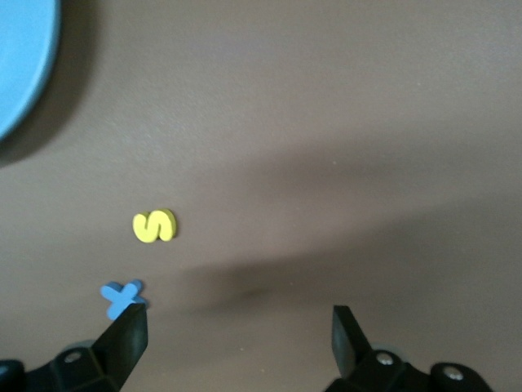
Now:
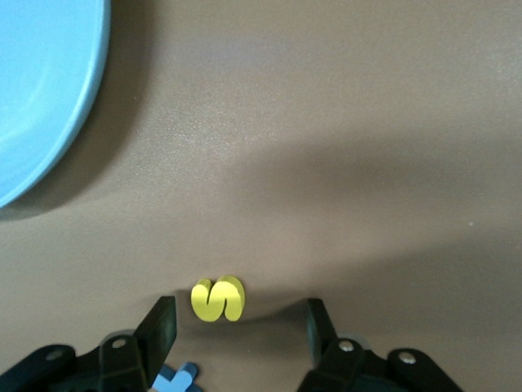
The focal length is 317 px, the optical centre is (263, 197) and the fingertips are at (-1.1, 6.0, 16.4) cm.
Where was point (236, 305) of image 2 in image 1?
[168, 229]
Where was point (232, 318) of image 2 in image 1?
[165, 238]
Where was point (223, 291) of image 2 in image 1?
[157, 218]
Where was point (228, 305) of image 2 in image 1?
[162, 228]
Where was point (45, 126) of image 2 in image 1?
[6, 95]
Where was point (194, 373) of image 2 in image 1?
[139, 286]
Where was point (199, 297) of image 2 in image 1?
[139, 224]
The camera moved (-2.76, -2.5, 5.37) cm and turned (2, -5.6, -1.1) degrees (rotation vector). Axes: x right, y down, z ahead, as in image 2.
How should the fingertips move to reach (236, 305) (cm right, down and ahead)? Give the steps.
Match in image 1: (168, 229)
Lens distortion: small
With the camera's turn undone = (168, 229) rotated by (-2, 5.6, 1.1) degrees = (200, 238)
Shift in y = 238 - 305 = -67 px
Pixels from centre = 238 - 197 = 41 px
Depth = (focal length * move down - pixels from centre * move ahead) / shift = (317 * (-2.5) - 41 * 5.37) / (-67) = (-792.5 - 220.17) / (-67) = -1012.67 / (-67) = 15.1 cm
Right of the camera = (x - centre x) * depth / focal length = (236 - 263) * 15.1 / 317 = -1.3 cm
Down from the camera = (y - centre y) * depth / focal length = (305 - 197) * 15.1 / 317 = 5.1 cm
From the fingertips = (right, down, depth) - fingertips = (-1.3, 5.1, 15.1) - (-1.1, 6.0, 16.4) = (-0.2, -0.9, -1.3) cm
If I closed now, would that point be between the fingertips? yes
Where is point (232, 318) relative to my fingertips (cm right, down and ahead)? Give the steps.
Match in image 1: (165, 238)
Lens distortion: small
With the camera's turn undone = (165, 238) rotated by (-2, 5.6, 1.1) degrees = (197, 247)
Shift in y = 247 - 318 = -71 px
Pixels from centre = 247 - 197 = 50 px
Depth = (focal length * move down - pixels from centre * move ahead) / shift = (317 * (-2.5) - 50 * 5.37) / (-71) = (-792.5 - 268.5) / (-71) = -1061 / (-71) = 14.9 cm
Right of the camera = (x - centre x) * depth / focal length = (232 - 263) * 14.9 / 317 = -1.5 cm
Down from the camera = (y - centre y) * depth / focal length = (318 - 197) * 14.9 / 317 = 5.7 cm
From the fingertips = (right, down, depth) - fingertips = (-1.5, 5.7, 14.9) - (-1.1, 6.0, 16.4) = (-0.4, -0.3, -1.5) cm
If I closed now, would that point be between the fingertips? yes
